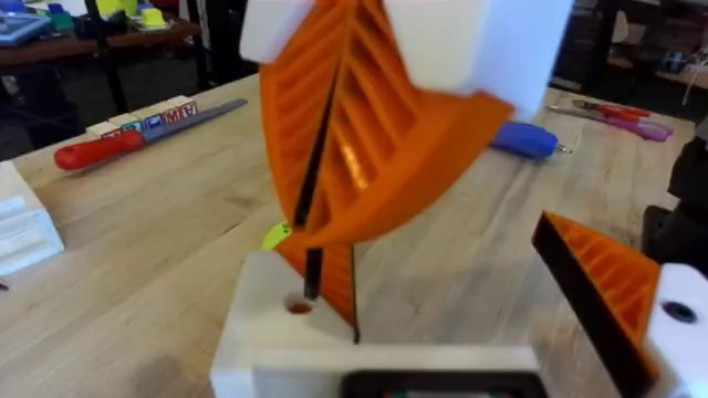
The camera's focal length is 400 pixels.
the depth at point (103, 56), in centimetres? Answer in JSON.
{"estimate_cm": 71.8}
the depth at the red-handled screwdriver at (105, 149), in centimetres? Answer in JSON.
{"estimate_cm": 50.5}
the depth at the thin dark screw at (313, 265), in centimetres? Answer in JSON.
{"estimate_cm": 14.1}
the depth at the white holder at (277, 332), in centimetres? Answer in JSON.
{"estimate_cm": 10.6}
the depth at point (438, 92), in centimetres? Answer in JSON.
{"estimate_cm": 9.2}
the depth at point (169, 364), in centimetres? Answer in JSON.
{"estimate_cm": 30.1}
